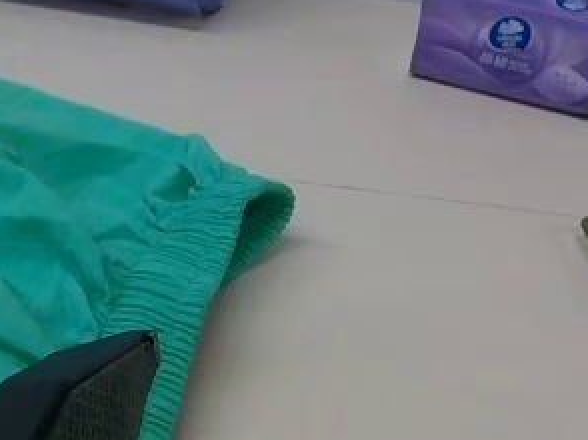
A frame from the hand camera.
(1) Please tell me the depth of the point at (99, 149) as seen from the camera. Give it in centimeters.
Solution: From the lens, the point at (99, 149) is about 32.3 centimeters away.
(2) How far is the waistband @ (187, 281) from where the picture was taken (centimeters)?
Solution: The waistband @ (187, 281) sits 25.0 centimeters from the camera.
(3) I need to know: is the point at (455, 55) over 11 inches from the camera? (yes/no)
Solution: yes
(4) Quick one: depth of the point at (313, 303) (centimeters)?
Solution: The point at (313, 303) lies at roughly 27.9 centimeters from the camera.
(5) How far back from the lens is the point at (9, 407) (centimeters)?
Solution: The range from the camera to the point at (9, 407) is 7.5 centimeters.
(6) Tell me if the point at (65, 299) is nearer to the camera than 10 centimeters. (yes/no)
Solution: no
